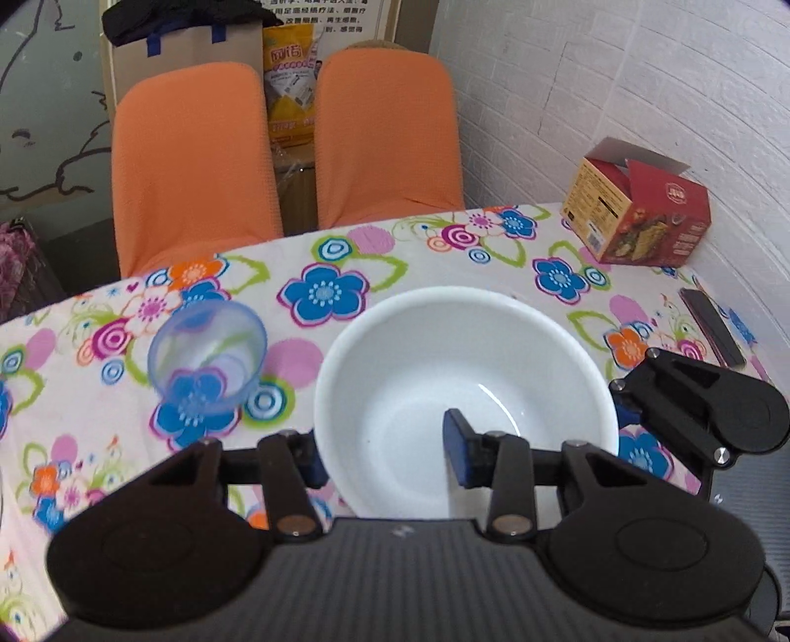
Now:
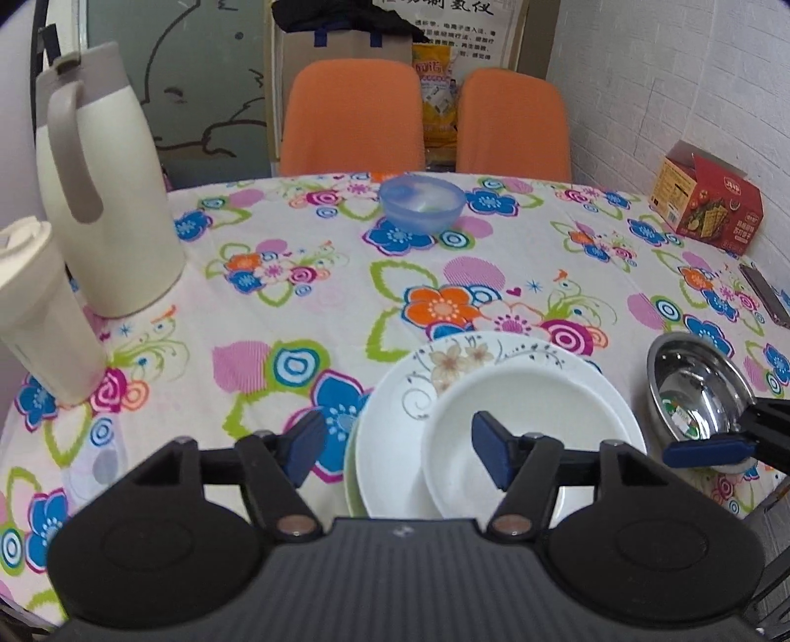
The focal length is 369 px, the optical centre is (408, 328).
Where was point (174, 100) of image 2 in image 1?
[23, 143]
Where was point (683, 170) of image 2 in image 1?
[610, 179]
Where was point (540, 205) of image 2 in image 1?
[402, 276]
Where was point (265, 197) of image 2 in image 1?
[57, 345]
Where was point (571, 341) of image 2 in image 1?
hidden
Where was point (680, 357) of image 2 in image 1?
hidden
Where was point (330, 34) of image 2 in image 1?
[163, 38]
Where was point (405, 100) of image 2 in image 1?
[243, 110]
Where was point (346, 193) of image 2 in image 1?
[136, 321]
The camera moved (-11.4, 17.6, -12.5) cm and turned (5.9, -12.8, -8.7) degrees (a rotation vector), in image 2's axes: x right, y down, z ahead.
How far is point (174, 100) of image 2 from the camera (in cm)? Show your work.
Match in image 1: (23, 143)
Lens distortion: too large to triangulate
Depth by eye: about 102.7 cm
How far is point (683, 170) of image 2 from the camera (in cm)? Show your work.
Match in image 1: (610, 179)
Lens distortion: too large to triangulate
Depth by eye: about 48.2 cm
